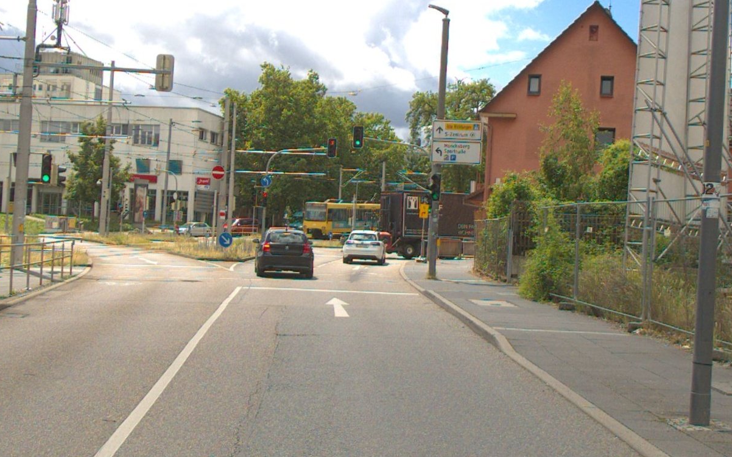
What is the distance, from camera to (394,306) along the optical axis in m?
19.5

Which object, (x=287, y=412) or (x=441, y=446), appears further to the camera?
(x=287, y=412)

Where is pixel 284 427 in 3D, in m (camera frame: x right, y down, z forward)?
(-0.63, 1.46, 7.52)

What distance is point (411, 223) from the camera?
55.0m

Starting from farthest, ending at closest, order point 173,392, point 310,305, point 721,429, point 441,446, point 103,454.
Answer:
point 310,305
point 173,392
point 721,429
point 441,446
point 103,454

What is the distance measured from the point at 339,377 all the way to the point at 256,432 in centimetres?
254

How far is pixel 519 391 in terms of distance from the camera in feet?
30.7

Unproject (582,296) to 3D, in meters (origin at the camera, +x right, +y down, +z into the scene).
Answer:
(4.19, 1.25, 19.23)

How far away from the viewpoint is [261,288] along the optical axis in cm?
2374

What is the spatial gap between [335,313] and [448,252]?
3664 cm

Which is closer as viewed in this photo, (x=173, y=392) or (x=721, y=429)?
(x=721, y=429)

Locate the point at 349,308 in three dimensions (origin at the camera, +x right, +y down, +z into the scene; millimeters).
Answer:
(-312, 1439, 18481)

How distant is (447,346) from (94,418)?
617 centimetres

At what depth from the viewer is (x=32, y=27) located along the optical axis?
28.5 meters

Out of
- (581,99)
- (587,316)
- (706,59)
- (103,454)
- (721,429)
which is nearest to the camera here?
(103,454)

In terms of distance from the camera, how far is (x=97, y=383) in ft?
30.0

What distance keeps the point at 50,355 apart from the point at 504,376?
16.6ft

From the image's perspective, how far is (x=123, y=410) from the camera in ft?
25.9

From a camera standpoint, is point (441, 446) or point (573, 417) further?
point (573, 417)

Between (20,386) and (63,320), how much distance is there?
19.9 feet

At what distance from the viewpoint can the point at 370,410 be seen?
8337mm

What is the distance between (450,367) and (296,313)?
641cm

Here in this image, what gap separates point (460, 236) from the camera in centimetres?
5638
